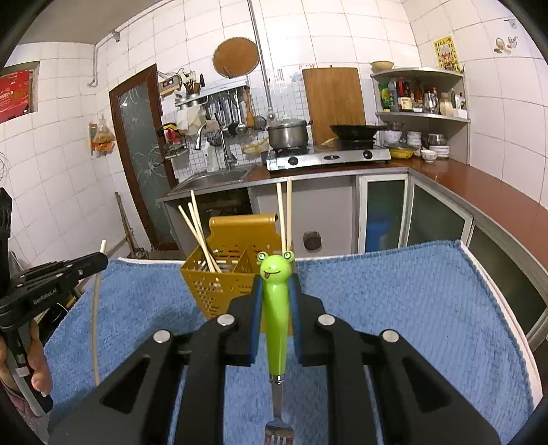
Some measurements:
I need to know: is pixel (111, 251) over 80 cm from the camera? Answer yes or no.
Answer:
Yes.
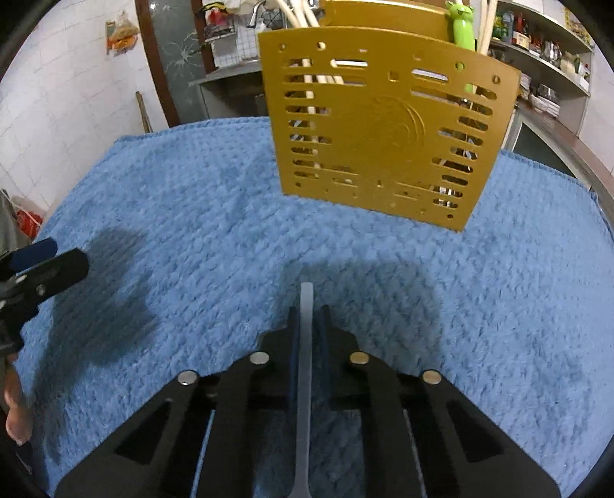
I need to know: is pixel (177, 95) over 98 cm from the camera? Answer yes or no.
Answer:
Yes.
